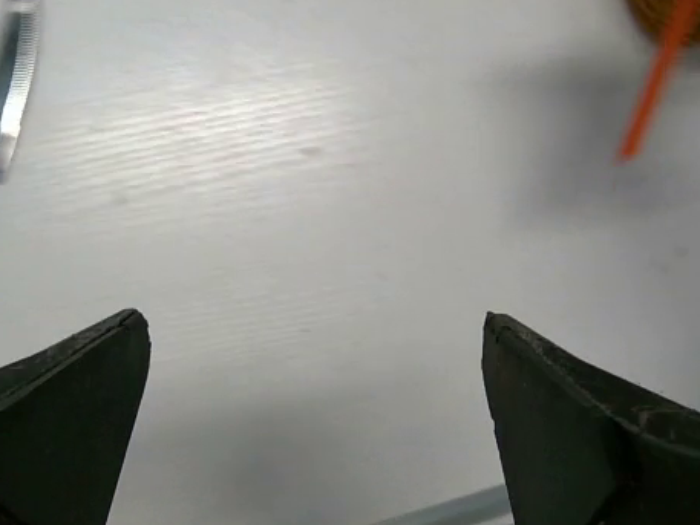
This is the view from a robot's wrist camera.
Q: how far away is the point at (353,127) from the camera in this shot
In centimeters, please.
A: approximately 32.4 cm
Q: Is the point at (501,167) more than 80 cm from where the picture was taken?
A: no
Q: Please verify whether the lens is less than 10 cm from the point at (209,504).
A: no
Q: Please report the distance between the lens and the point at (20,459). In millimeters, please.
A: approximately 89 mm
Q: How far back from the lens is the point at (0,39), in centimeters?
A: approximately 28.4 cm
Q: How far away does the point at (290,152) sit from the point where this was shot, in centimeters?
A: approximately 31.7 cm
